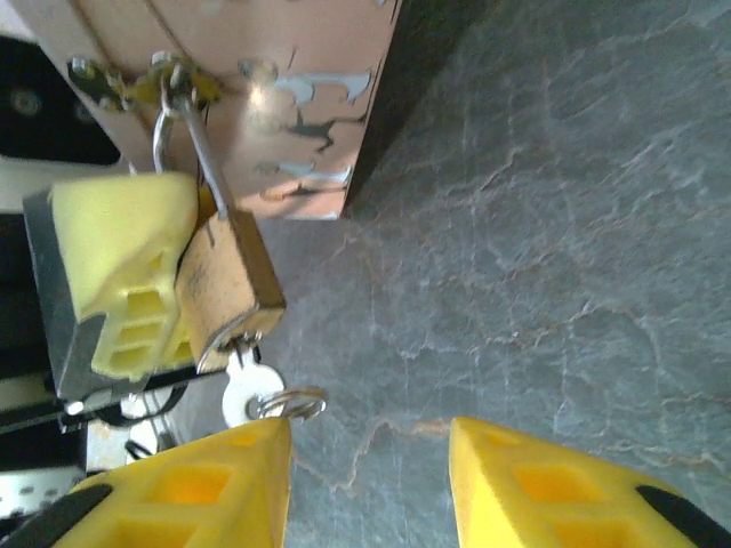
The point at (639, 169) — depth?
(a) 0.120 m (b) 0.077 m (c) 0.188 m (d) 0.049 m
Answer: a
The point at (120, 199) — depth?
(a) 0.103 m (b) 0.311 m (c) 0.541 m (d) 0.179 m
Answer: a
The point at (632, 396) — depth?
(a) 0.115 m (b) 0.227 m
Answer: a
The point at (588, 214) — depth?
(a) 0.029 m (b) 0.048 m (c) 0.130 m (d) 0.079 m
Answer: c
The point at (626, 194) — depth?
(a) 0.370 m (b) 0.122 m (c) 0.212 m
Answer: b
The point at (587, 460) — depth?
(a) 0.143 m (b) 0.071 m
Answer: b
